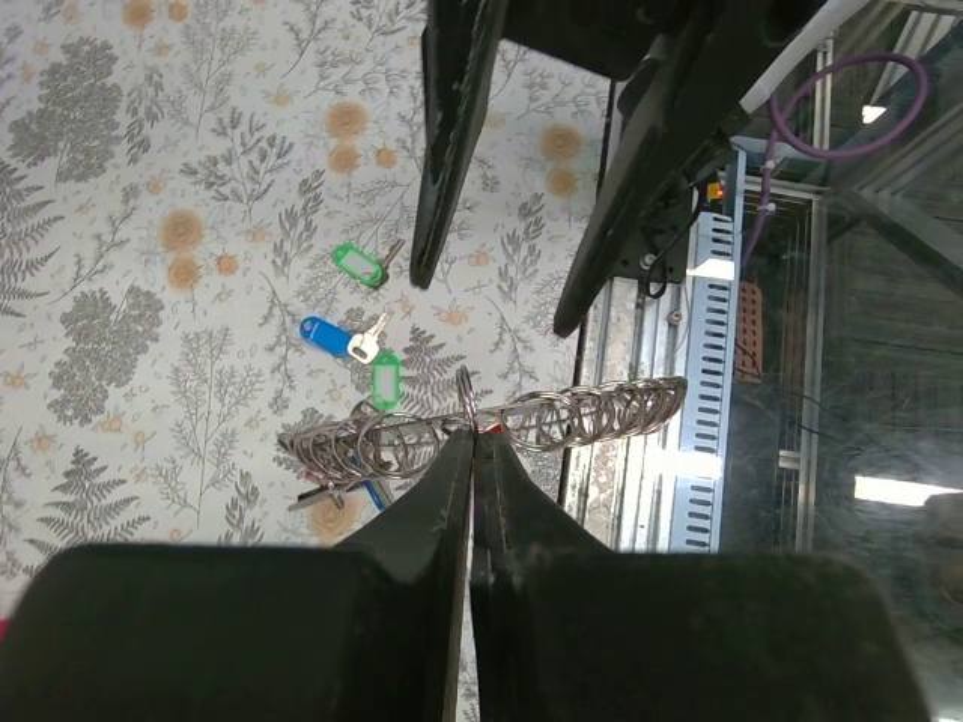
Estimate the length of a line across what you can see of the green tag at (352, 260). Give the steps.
Real span: about 5.1 cm
Opposite edges: (334, 248), (380, 279)
Span in pixels = sqrt((380 - 334)^2 + (279 - 248)^2) = 55 px
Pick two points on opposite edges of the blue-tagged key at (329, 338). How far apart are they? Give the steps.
Real span: about 4.3 cm
Opposite edges: (300, 324), (346, 347)
Span in pixels = sqrt((346 - 300)^2 + (347 - 324)^2) = 51 px
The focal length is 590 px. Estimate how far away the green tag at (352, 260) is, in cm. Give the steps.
Depth = focal length * real span / span in pixels = 590 * 5.1 / 55 = 54.7 cm
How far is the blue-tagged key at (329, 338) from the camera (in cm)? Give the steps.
Depth = focal length * real span / span in pixels = 590 * 4.3 / 51 = 49.7 cm
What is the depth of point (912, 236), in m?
0.558
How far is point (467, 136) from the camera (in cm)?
12.9
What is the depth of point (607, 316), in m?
0.511
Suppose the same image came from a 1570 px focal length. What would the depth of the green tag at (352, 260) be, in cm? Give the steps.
Depth = focal length * real span / span in pixels = 1570 * 5.1 / 55 = 145.6 cm
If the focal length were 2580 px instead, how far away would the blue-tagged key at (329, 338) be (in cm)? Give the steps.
Depth = focal length * real span / span in pixels = 2580 * 4.3 / 51 = 217.5 cm
